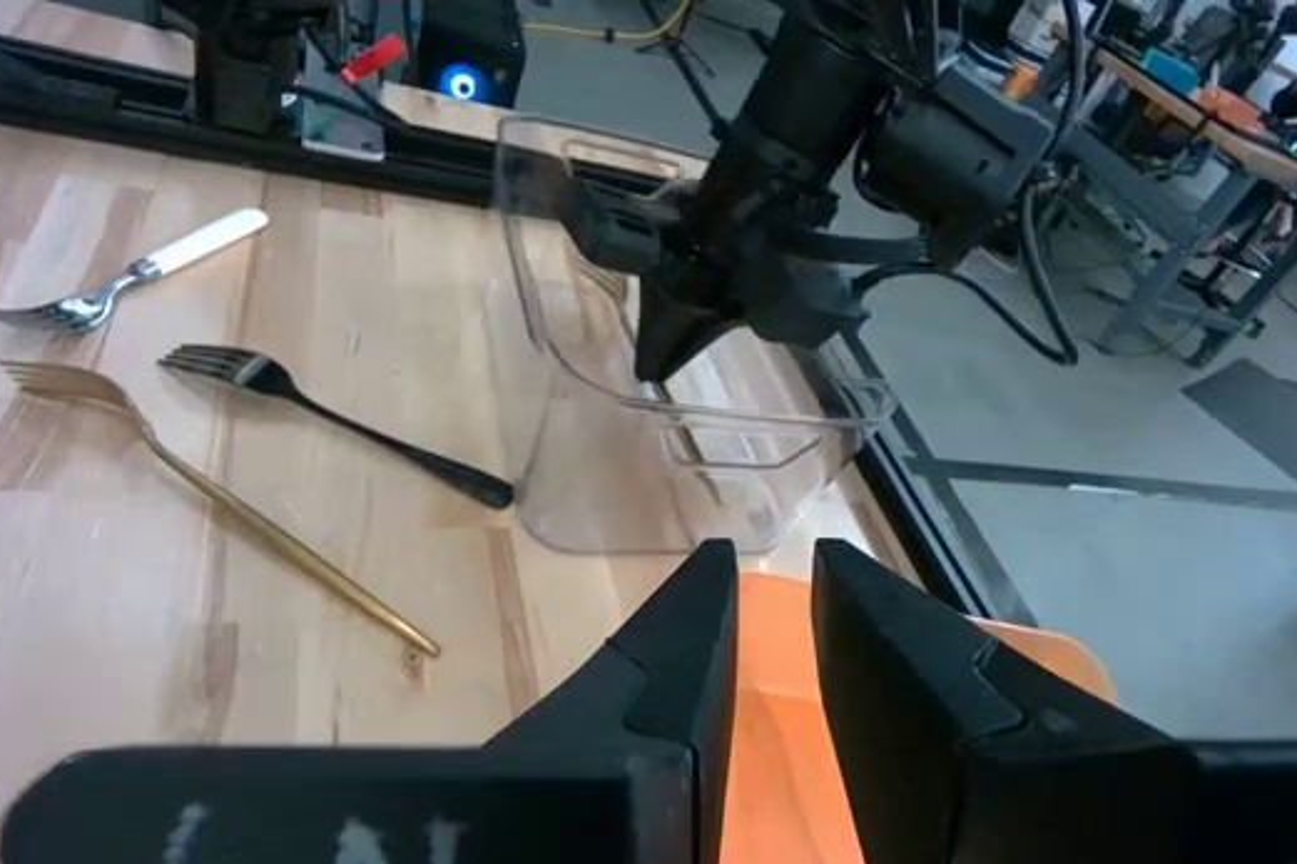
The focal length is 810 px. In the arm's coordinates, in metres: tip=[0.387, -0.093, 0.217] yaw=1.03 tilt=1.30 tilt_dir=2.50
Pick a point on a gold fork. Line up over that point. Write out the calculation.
Gold fork: pixel (53, 382)
Spot straight below the gripper: below the picture
Error right in the picture ≈ -0.249 m
Error up in the picture ≈ 0.221 m
Picture right, in the arm's axes = (cos(yaw), sin(yaw)) = (cos(1.03), sin(1.03)) = (0.515, 0.857)
Picture up, in the arm's axes = (-sin(yaw), cos(yaw)) = (-0.857, 0.515)
Move = error right * picture right + error up * picture up = -0.249 * (0.515, 0.857) + 0.221 * (-0.857, 0.515) = (-0.318, -0.100) m
Goal = tip + move = (0.387, -0.093) + (-0.318, -0.100) = (0.069, -0.193) m
Length of the move = sqrt((-0.318)^2 + (-0.100)^2) = 0.333 m
Lined up to begin with (within 0.02 m)? 0.333 >= 0.02, so no
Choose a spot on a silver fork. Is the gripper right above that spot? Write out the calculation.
Silver fork: pixel (68, 314)
Spot straight below the gripper: below the picture
Error right in the picture ≈ -0.270 m
Error up in the picture ≈ 0.265 m
Picture right, in the arm's axes = (cos(yaw), sin(yaw)) = (cos(1.03), sin(1.03)) = (0.515, 0.857)
Picture up, in the arm's axes = (-sin(yaw), cos(yaw)) = (-0.857, 0.515)
Move = error right * picture right + error up * picture up = -0.270 * (0.515, 0.857) + 0.265 * (-0.857, 0.515) = (-0.366, -0.095) m
Goal = tip + move = (0.387, -0.093) + (-0.366, -0.095) = (0.021, -0.188) m
Length of the move = sqrt((-0.366)^2 + (-0.095)^2) = 0.378 m
Lined up (within 0.02 m)? 0.378 >= 0.02, so no
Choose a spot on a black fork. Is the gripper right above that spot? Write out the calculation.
Black fork: pixel (247, 369)
Spot straight below the gripper: below the picture
Error right in the picture ≈ -0.183 m
Error up in the picture ≈ 0.255 m
Picture right, in the arm's axes = (cos(yaw), sin(yaw)) = (cos(1.03), sin(1.03)) = (0.515, 0.857)
Picture up, in the arm's axes = (-sin(yaw), cos(yaw)) = (-0.857, 0.515)
Move = error right * picture right + error up * picture up = -0.183 * (0.515, 0.857) + 0.255 * (-0.857, 0.515) = (-0.313, -0.026) m
Goal = tip + move = (0.387, -0.093) + (-0.313, -0.026) = (0.074, -0.119) m
Length of the move = sqrt((-0.313)^2 + (-0.026)^2) = 0.314 m
Lined up (within 0.02 m)? 0.314 >= 0.02, so no
